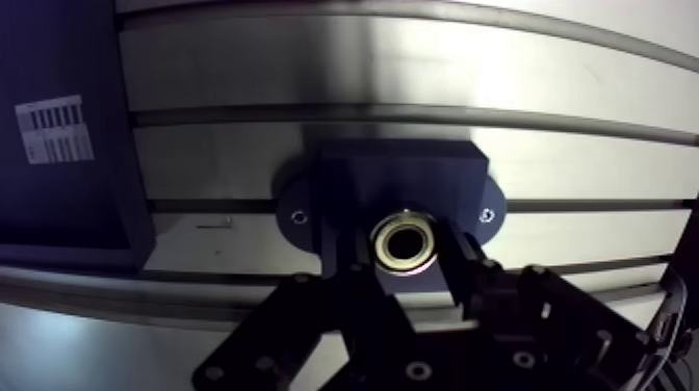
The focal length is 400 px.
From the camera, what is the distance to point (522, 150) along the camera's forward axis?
19.1 centimetres

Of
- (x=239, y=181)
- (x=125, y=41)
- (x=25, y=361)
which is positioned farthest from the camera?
(x=25, y=361)

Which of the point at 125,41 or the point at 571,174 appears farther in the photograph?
the point at 571,174

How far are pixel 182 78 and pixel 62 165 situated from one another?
0.286 ft

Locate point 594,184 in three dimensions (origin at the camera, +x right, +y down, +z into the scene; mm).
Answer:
(155, -9, 201)

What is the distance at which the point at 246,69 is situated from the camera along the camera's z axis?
0.557ft

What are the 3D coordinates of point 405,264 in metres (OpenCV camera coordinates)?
(0.032, 0.030, 0.180)

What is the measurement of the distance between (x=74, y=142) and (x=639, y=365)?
0.26 meters

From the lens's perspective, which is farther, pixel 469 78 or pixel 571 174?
pixel 571 174

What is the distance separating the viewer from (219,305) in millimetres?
240

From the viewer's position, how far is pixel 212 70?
169 millimetres

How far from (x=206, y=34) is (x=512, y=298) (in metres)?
0.16

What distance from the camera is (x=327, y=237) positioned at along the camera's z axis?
18.5cm

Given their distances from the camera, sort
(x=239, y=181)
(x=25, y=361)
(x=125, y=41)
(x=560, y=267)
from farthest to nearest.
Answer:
1. (x=25, y=361)
2. (x=560, y=267)
3. (x=239, y=181)
4. (x=125, y=41)

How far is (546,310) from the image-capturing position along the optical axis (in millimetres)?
126

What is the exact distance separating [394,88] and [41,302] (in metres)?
0.28

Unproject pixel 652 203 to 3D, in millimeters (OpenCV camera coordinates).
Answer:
(222, 3, 214)

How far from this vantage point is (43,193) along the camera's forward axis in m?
0.19

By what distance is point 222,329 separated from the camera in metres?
0.23

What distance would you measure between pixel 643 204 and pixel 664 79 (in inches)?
3.50

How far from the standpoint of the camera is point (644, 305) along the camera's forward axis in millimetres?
239

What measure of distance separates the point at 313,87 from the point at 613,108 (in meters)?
0.16

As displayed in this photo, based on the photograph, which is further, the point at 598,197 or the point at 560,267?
the point at 560,267
